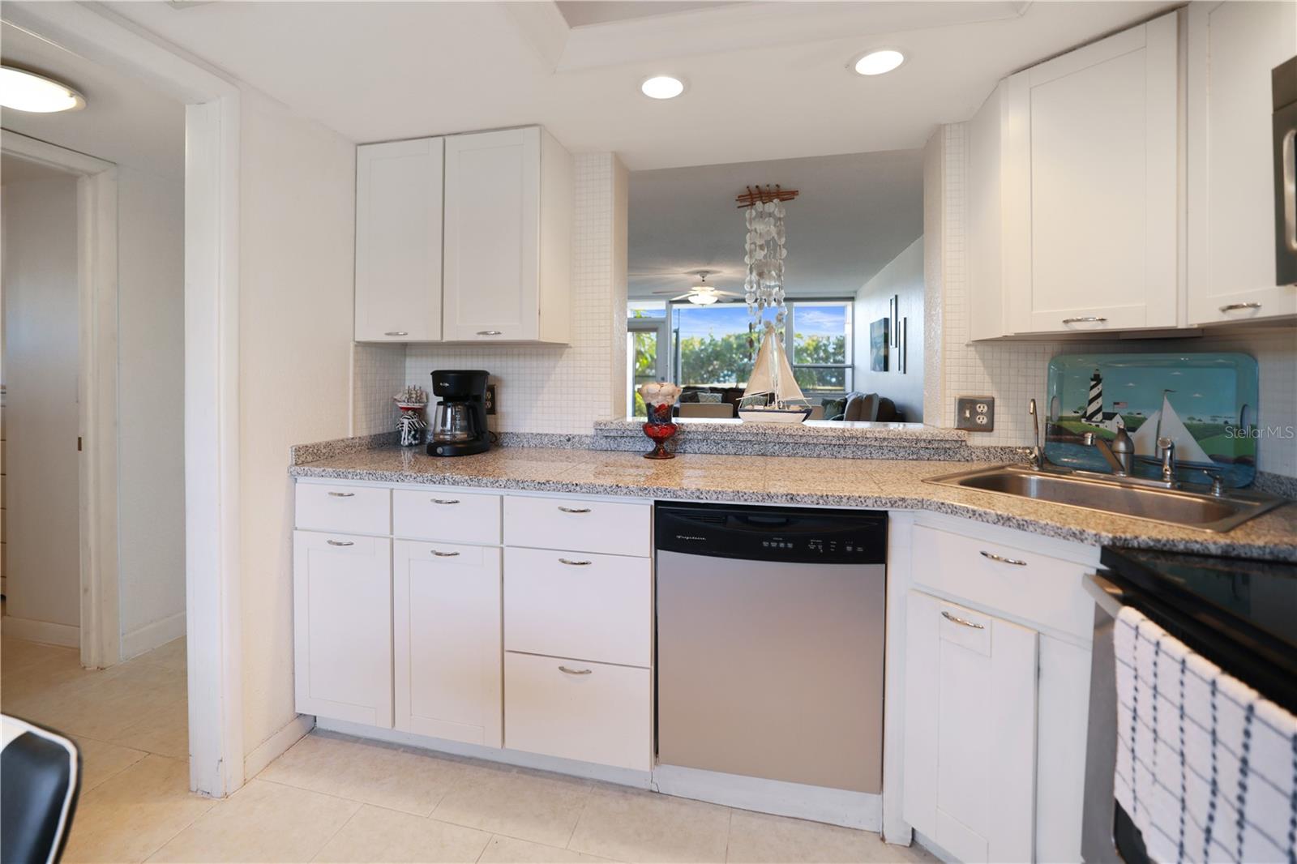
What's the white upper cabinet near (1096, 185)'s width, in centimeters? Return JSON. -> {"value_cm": 38}
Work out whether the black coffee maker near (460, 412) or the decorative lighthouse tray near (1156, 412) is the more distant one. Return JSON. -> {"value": "black coffee maker"}
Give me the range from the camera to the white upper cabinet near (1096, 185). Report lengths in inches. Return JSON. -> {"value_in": 63}
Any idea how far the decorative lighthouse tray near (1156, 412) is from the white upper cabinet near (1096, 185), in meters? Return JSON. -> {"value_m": 0.56}
